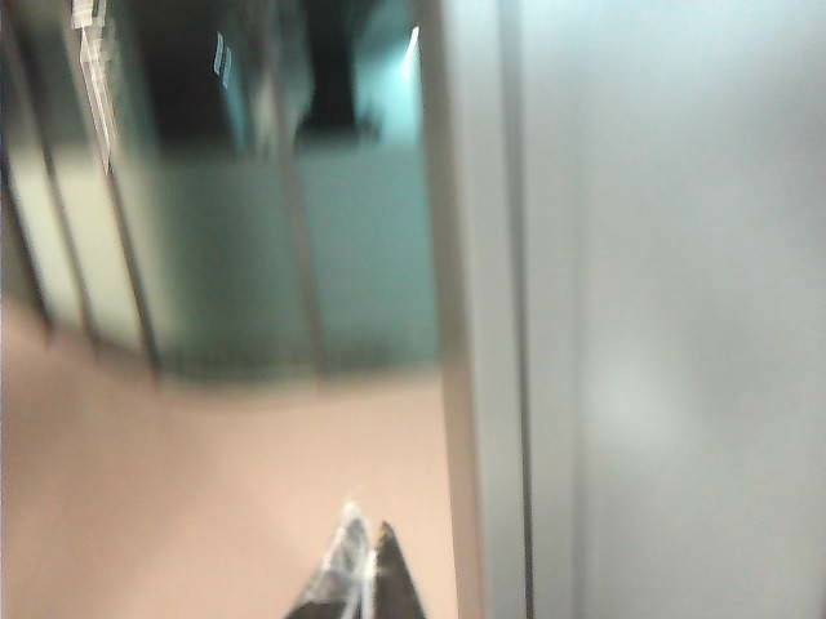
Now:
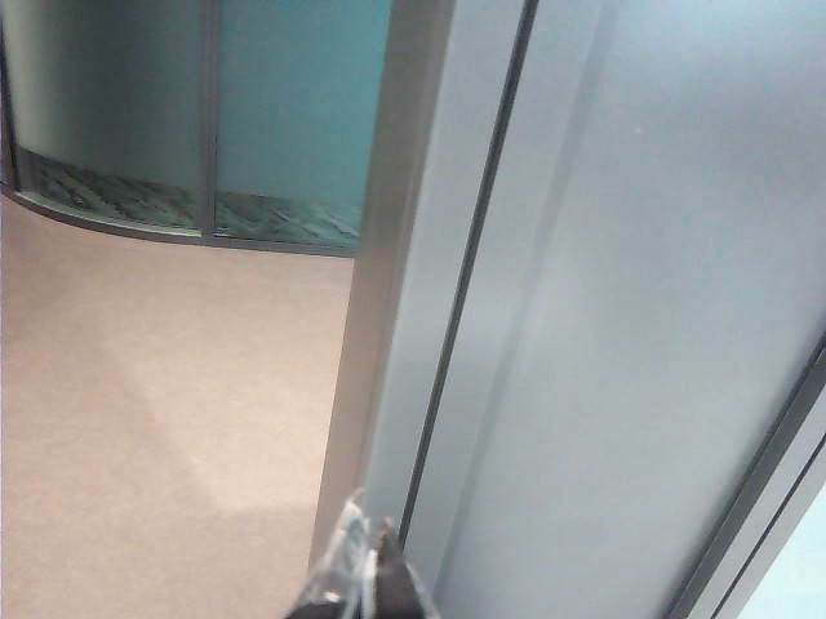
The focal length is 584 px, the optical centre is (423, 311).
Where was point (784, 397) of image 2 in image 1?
out of view
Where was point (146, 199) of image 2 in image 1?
[265, 361]
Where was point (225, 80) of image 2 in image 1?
[314, 247]
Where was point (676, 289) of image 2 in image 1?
[703, 502]
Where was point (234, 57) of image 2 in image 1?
[318, 226]
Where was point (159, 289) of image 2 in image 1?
[288, 443]
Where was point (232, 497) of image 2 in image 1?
out of view
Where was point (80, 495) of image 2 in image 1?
out of view
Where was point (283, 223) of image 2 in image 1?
[384, 356]
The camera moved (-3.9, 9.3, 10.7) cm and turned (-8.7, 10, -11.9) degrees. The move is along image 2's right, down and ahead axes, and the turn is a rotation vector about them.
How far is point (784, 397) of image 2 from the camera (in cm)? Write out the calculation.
Match in image 1: out of view, so can't triangulate
Depth ~ 34.0 cm
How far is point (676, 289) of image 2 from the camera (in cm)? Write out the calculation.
Match in image 1: (703, 502)
Lens distortion: small
Corrected for the turn = (703, 502) rotated by (8.7, -10, 11.9) degrees = (547, 438)
Disparity in y = 438 - 289 = 149 px
Pixels from centre = 438 - 311 = 127 px
Depth = (focal length * move down - pixels from centre * move ahead) / disparity = (584 * 9.3 - 127 * 10.7) / 149 = (5431.2 - 1358.9) / 149 = 4072.3 / 149 = 27.3 cm
